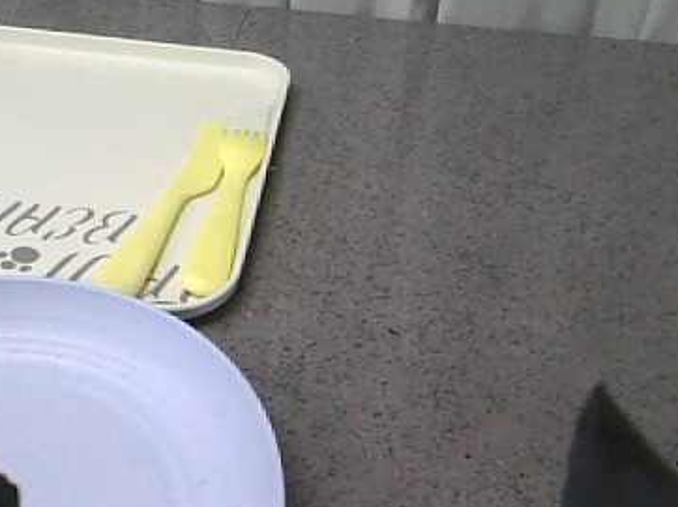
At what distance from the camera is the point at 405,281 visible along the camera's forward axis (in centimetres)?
44.9

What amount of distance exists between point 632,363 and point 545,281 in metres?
0.061

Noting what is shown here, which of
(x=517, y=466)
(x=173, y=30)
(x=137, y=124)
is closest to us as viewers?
(x=517, y=466)

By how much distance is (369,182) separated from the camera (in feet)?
1.697

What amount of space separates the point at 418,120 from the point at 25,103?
0.241m

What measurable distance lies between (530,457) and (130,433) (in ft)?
0.513

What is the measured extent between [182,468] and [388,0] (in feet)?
1.529

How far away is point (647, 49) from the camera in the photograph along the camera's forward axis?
2.256 feet

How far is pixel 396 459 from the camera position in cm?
36.1

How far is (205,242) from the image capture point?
448mm

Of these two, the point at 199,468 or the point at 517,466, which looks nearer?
the point at 199,468

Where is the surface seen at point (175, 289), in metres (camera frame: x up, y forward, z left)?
(-0.017, 0.423, 0.076)

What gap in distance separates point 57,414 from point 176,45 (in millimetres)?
315

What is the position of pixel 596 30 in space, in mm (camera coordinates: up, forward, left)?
(165, 707, -190)

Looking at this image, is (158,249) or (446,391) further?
(158,249)

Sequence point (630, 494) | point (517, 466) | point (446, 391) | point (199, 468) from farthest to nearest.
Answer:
1. point (446, 391)
2. point (517, 466)
3. point (199, 468)
4. point (630, 494)

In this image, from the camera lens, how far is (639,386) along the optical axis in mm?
407

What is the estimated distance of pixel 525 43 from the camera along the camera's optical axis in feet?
2.234

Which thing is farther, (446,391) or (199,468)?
(446,391)

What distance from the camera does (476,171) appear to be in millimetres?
536

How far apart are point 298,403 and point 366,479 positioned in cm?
4.5

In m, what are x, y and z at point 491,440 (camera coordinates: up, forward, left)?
(-0.074, 0.373, -0.060)

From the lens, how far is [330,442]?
365mm
